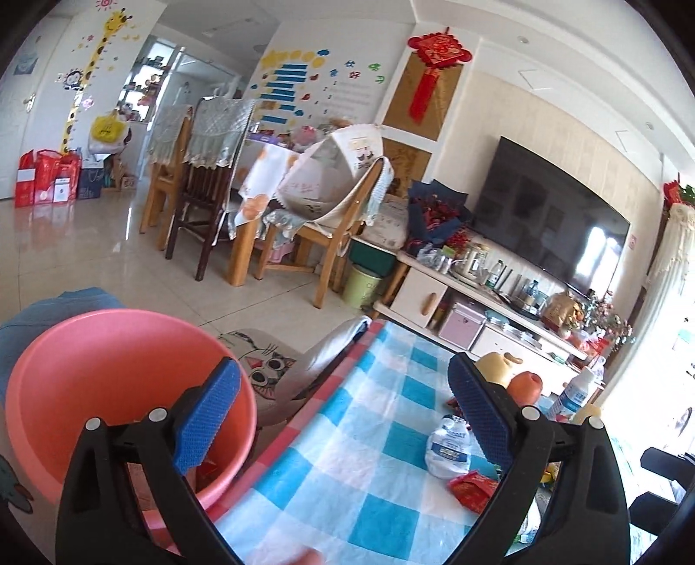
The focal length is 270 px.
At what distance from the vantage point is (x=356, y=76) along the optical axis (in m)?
1.652

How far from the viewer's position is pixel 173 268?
1.268 m

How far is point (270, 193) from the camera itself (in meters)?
1.237

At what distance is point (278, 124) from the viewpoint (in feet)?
6.488

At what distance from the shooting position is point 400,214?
160.7cm

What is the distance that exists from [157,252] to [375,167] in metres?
1.371

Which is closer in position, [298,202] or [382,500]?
[382,500]

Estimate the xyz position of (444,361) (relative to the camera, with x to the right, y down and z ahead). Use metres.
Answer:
(0.196, 0.151, 0.476)

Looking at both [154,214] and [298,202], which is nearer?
[298,202]

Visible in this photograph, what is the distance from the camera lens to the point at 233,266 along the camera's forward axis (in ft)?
4.416

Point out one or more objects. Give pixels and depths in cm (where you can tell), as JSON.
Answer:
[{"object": "pink bucket", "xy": [87, 391]}, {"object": "checked tablecloth", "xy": [347, 456], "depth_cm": 21.7}]

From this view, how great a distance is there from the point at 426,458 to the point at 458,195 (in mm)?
1638

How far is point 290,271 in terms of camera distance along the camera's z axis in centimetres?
184.5

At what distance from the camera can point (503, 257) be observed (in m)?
1.527

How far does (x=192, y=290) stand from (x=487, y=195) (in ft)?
5.867

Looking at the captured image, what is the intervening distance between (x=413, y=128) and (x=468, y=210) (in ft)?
2.235

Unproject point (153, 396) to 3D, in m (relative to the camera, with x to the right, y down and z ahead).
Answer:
(-0.223, 0.132, 0.234)

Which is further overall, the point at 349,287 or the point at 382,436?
the point at 349,287
